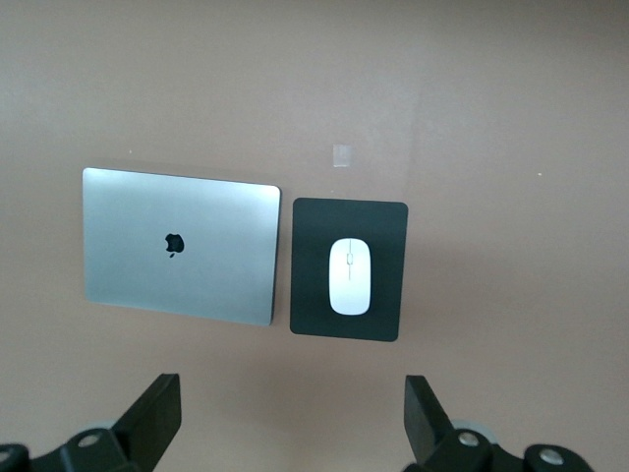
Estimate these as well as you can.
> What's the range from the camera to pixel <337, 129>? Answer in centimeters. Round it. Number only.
52
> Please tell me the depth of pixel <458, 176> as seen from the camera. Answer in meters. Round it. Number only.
0.52
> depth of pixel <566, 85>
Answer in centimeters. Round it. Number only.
48
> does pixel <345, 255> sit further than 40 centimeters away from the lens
Yes.
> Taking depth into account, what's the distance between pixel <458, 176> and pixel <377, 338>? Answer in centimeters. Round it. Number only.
26
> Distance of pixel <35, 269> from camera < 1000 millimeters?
Yes.
